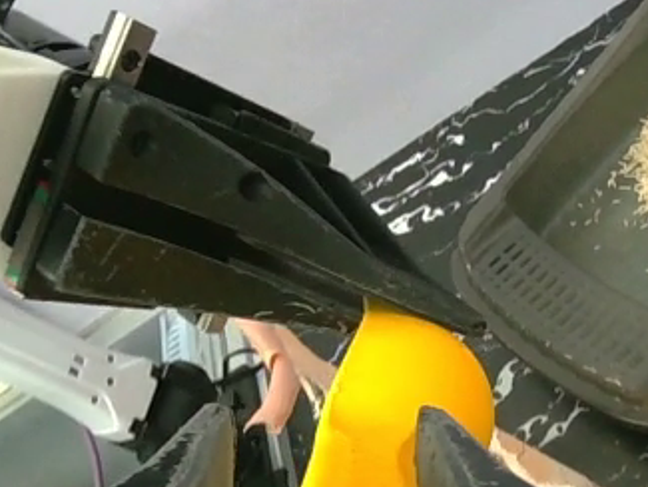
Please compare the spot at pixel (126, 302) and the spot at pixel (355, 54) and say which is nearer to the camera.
the spot at pixel (126, 302)
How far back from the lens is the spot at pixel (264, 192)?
approx. 20.6 cm
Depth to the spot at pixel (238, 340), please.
approx. 80.1 cm
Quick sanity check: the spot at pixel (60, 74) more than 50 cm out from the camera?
no
